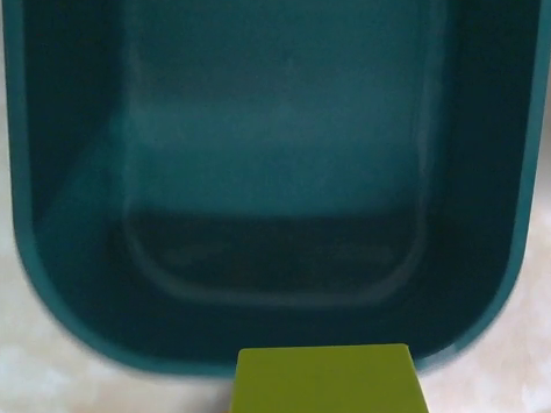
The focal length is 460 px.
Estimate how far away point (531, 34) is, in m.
0.150
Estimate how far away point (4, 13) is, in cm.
12.7
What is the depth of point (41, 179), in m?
0.140
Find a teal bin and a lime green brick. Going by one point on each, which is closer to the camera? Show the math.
Teal bin: pixel (508, 225), depth ≈ 15.9 cm
Lime green brick: pixel (324, 404), depth ≈ 7.6 cm
Compare the depths: 7.6 < 15.9
Closer: lime green brick
